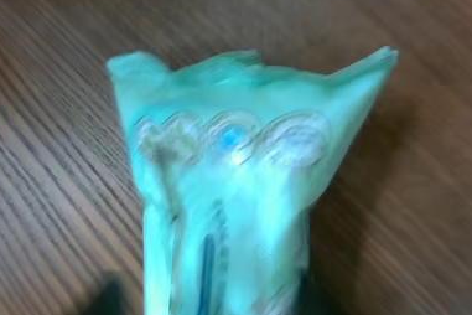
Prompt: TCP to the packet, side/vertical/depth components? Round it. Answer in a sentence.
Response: The packet is 0.01 m right, 0.04 m up and 0.01 m forward.

